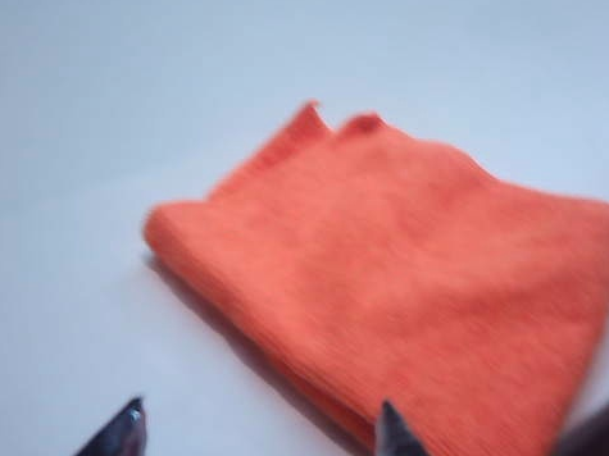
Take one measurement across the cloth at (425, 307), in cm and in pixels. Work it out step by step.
True size ≈ 18.7 cm
Endpoints: (159, 205), (588, 370)
Size in the image = √((588 − 159)² + (370 − 205)²) = 460 px
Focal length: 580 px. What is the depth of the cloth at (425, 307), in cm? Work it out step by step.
Depth = focal length × true size / size in the image = 580 × 18.7 / 460 = 23.6 cm
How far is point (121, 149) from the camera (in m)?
0.332
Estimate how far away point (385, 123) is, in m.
0.332
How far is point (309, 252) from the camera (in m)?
0.255
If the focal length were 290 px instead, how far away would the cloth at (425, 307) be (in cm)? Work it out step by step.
Depth = focal length × true size / size in the image = 290 × 18.7 / 460 = 11.8 cm
